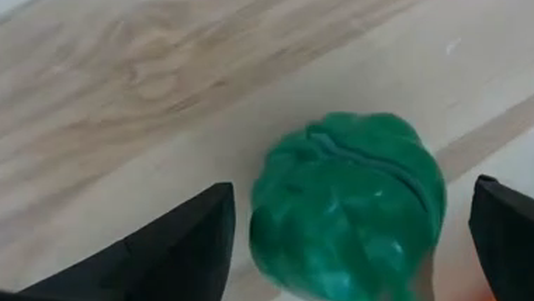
What distance is the green toy pepper seen at (x=349, y=196) from the camera at? Tell me briefly.
=> Approximately 3.8 inches.
Using the camera on my hand, how far up or down is the green toy pepper seen at (x=349, y=196) from where I point? Tell me briefly.
=> Approximately 0.3 inches up.
